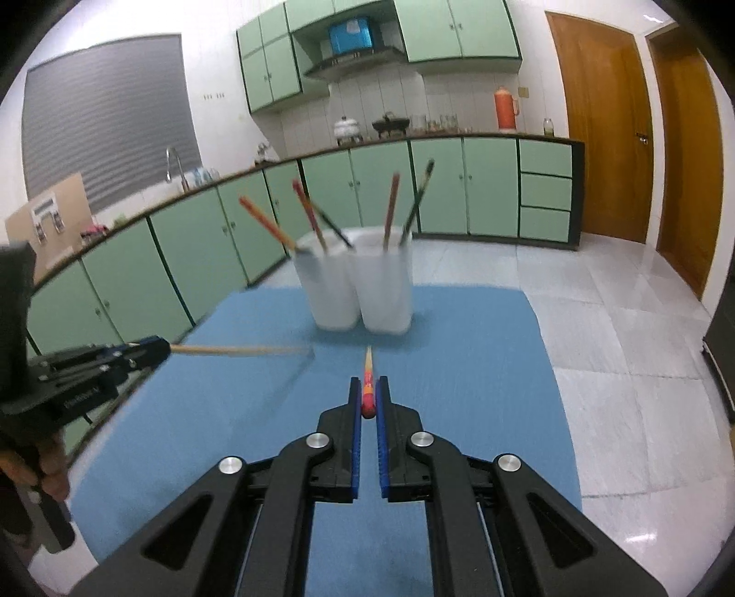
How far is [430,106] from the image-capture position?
1868mm

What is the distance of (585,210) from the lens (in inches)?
70.19

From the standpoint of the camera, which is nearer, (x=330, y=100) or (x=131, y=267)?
(x=131, y=267)

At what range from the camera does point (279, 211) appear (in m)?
1.995

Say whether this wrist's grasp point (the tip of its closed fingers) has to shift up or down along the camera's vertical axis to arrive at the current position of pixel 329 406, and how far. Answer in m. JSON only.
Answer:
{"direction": "down", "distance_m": 0.064}

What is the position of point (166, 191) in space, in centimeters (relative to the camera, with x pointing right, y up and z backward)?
(-147.5, 89.0, -154.4)

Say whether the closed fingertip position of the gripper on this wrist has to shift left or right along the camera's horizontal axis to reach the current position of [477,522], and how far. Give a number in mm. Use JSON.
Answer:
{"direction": "right", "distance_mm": 23}

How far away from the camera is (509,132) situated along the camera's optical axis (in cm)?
139.0

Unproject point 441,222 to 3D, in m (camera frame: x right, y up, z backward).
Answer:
(0.540, 0.659, -1.939)

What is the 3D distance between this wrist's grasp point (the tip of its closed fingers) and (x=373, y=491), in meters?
0.135

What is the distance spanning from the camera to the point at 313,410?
0.945 ft

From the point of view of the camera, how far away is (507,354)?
30.6cm

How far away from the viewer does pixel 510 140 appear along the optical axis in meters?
1.378

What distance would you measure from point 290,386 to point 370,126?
257.7 centimetres

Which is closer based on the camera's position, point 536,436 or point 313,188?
point 536,436

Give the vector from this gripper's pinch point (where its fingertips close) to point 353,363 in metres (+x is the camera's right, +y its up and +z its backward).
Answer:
(-0.018, -0.025, -0.211)

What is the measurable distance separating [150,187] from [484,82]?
104.91 inches

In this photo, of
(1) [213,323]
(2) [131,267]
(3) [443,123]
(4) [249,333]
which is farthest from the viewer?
(3) [443,123]

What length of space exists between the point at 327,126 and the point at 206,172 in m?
1.252

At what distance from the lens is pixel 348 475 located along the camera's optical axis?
0.066 metres

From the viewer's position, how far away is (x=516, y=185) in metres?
1.536

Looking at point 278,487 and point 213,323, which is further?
point 213,323

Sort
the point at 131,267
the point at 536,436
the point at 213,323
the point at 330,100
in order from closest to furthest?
the point at 536,436 < the point at 213,323 < the point at 131,267 < the point at 330,100

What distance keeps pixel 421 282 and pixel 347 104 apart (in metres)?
1.930

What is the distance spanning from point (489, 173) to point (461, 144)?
0.265m

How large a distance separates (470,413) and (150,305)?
1.558 meters

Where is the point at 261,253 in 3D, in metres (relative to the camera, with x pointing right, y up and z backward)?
(-0.750, 0.418, -1.867)
